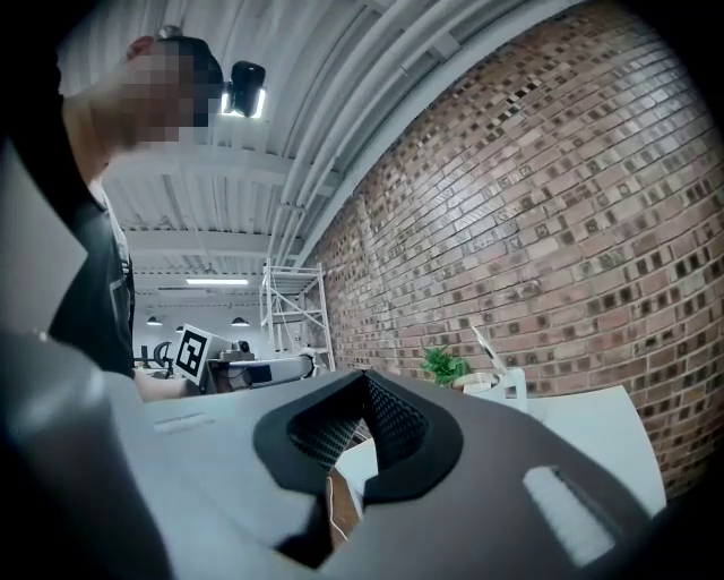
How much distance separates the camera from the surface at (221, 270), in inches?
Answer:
Depth: 138.0 inches.
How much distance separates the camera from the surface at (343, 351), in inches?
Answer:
Depth: 61.9 inches.
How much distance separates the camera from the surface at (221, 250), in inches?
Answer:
Depth: 89.3 inches.
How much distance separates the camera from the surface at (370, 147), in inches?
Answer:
Depth: 47.6 inches.
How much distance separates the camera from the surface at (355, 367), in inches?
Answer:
Depth: 54.7 inches.
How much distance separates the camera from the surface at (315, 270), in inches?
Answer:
Depth: 79.2 inches.
